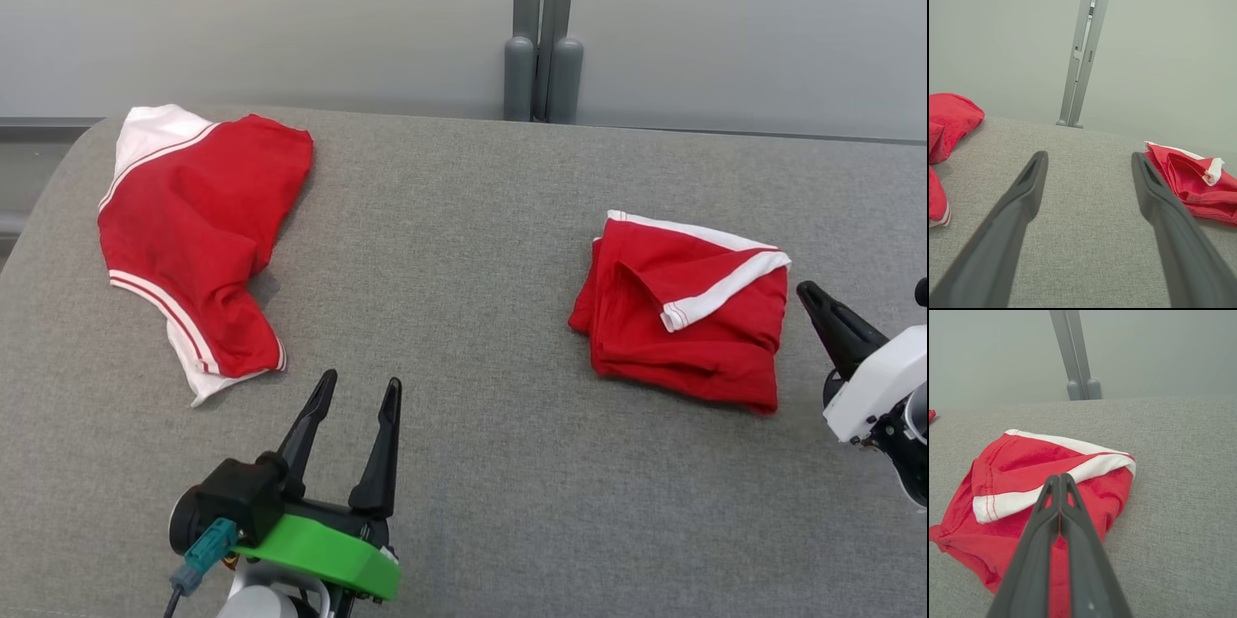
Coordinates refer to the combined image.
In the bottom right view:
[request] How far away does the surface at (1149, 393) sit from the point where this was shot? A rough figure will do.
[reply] I'd say 660 mm.
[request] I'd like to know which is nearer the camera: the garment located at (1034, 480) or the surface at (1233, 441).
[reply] The garment located at (1034, 480), by the look of it.
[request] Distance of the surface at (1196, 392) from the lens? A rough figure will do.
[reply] I'd say 625 mm.
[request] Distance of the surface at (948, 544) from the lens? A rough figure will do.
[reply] Maybe 161 mm.
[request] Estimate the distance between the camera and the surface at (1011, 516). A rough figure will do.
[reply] I'd estimate 174 mm.
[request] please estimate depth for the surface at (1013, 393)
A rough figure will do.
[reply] I'd say 770 mm.
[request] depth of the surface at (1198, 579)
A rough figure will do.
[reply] About 164 mm from the camera.
